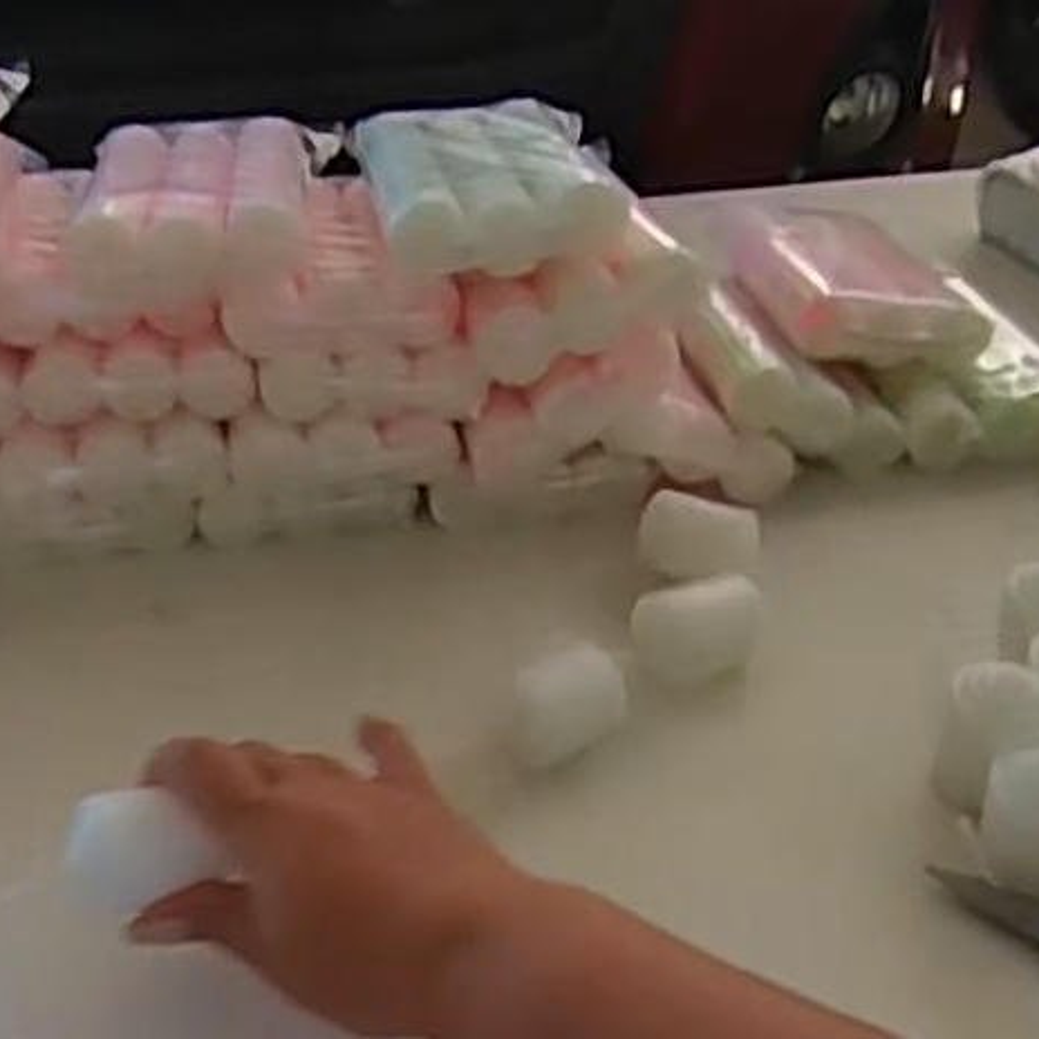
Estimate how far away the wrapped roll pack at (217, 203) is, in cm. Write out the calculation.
Edge pixels: (68, 225), (308, 223)
Actual span ≈ 10.6 cm
Span in pixels = √((308 - 68)² + (225 - 223)²) = 240 px
Focal length ≈ 1470 px
Distance from the camera = focal length × actual span / span in pixels = 1470 × 10.6 / 240 = 64.9 cm
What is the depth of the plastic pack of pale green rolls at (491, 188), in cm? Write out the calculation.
Edge pixels: (377, 217), (632, 194)
Actual span ≈ 11.6 cm
Span in pixels = √((632 - 377)² + (217 - 194)²) = 256 px
Distance from the camera = focal length × actual span / span in pixels = 1470 × 11.6 / 256 = 66.6 cm
